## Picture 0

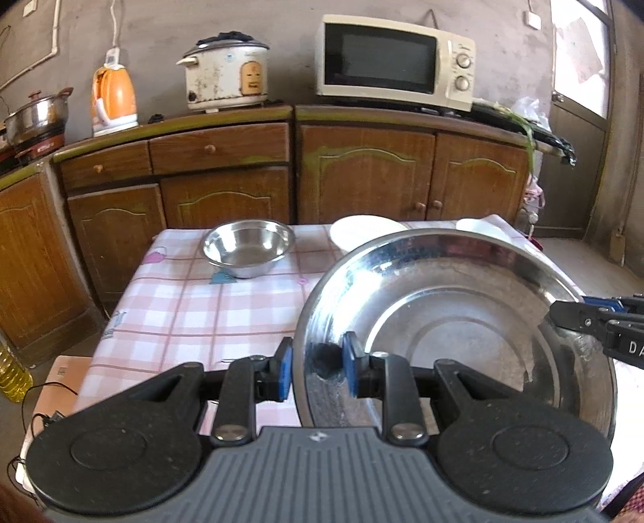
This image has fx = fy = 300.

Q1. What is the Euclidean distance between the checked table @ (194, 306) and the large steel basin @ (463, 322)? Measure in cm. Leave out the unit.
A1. 39.2

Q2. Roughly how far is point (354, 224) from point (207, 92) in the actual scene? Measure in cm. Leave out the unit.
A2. 61.8

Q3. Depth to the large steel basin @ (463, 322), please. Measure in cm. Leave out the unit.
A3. 18.7

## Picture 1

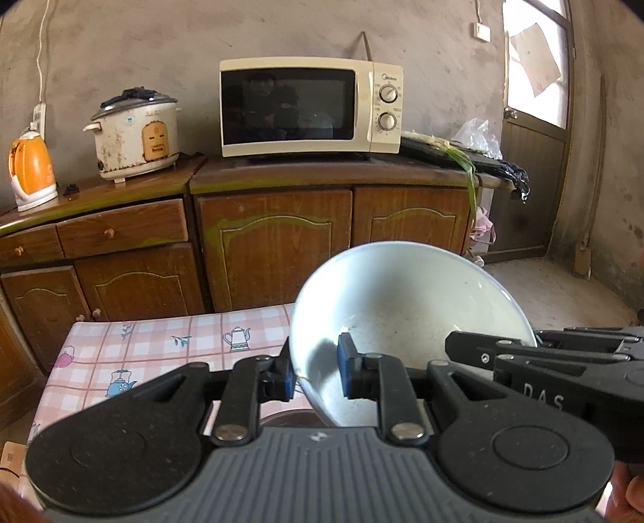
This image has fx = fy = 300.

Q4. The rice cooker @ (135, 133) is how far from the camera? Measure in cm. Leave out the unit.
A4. 62.2

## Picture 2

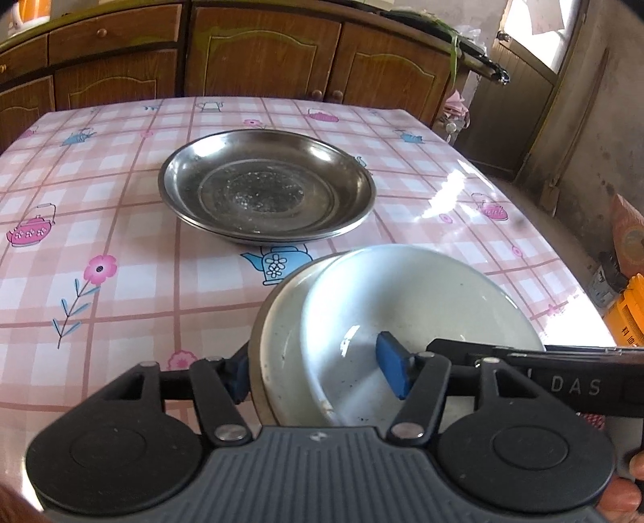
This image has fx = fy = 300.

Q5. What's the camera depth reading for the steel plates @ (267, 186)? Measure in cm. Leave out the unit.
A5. 29.9

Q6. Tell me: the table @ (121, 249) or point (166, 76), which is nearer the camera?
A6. table @ (121, 249)

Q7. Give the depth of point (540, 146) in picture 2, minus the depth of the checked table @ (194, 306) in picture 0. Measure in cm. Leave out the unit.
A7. 120.0

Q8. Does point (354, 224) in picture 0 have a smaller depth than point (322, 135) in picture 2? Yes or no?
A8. No

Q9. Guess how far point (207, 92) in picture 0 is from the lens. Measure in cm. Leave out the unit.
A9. 73.2

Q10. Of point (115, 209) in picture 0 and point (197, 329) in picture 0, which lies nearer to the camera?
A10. point (197, 329) in picture 0

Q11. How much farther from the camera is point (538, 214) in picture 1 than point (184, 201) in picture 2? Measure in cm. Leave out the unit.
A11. 139.2

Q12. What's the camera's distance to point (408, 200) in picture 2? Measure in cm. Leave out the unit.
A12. 35.5

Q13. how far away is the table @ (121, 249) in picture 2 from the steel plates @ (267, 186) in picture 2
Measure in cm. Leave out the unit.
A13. 16.1

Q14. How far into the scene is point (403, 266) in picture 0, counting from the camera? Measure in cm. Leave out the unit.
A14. 20.7

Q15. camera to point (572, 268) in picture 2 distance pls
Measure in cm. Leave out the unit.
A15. 135.0

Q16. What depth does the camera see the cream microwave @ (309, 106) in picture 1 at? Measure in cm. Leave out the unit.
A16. 64.2

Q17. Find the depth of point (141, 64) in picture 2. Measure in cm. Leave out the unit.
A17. 50.3

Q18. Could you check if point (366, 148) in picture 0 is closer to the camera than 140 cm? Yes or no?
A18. Yes

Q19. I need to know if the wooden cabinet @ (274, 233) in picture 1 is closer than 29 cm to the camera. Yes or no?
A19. No

